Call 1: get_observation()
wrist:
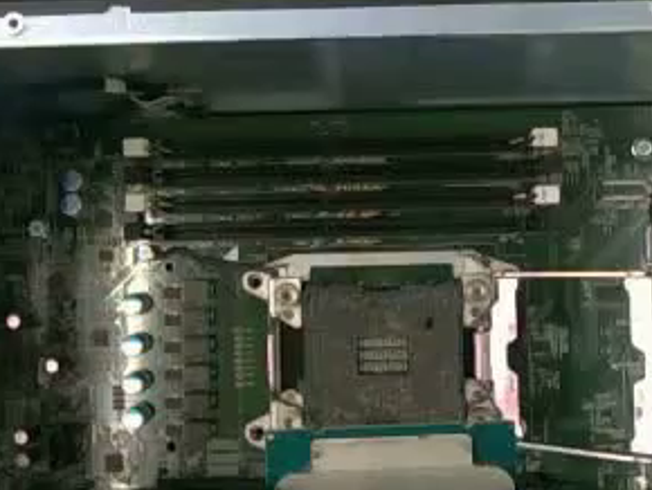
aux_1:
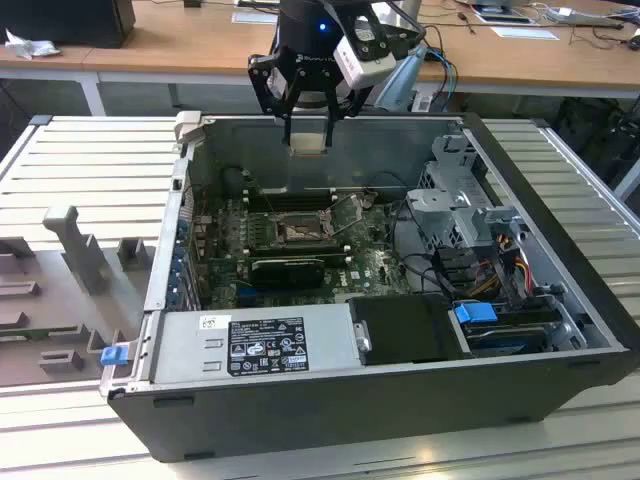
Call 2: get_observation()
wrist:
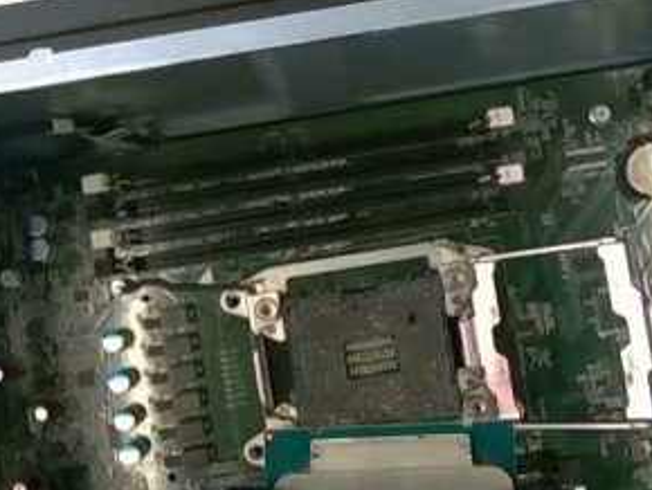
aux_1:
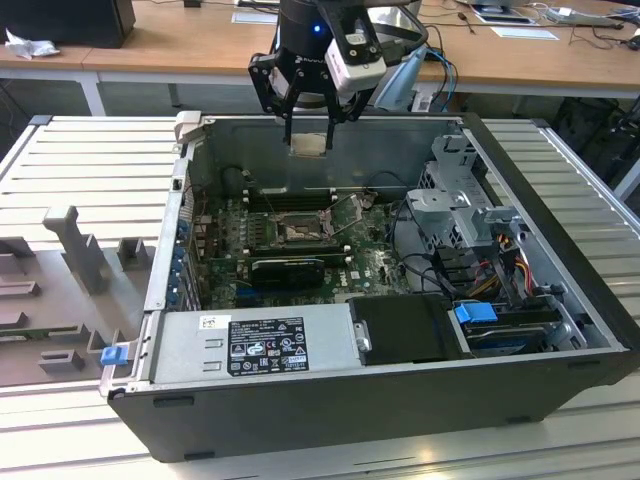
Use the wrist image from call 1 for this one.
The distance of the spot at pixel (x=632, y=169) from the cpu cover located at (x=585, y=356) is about 7.1 cm.
